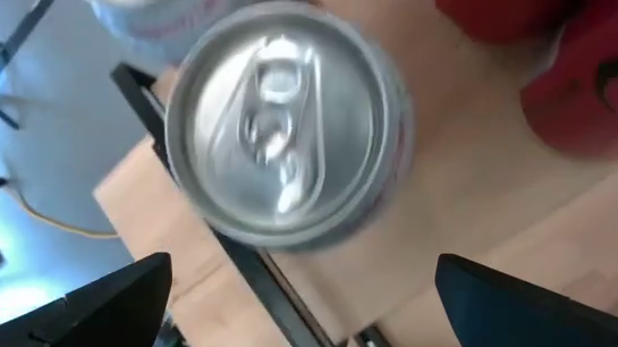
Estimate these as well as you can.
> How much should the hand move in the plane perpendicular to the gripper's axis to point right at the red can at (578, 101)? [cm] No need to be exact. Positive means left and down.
[-9, -5]
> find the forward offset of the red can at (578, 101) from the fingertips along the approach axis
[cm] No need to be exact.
3
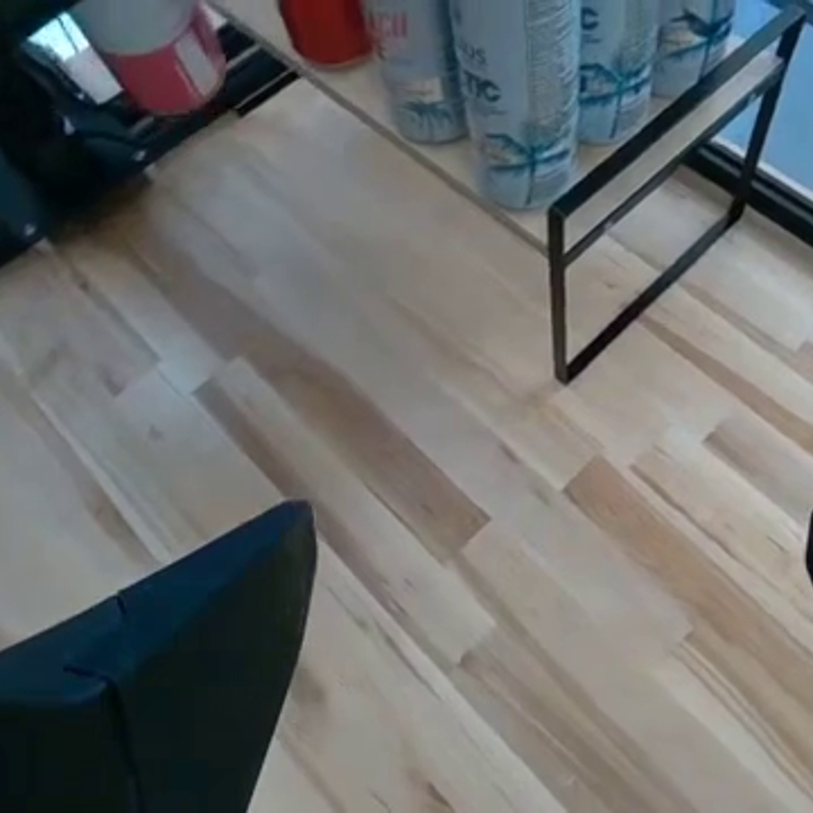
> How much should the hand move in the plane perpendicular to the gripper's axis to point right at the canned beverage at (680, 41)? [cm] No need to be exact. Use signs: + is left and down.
[-8, -10]
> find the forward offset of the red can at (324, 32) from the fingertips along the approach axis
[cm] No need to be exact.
40
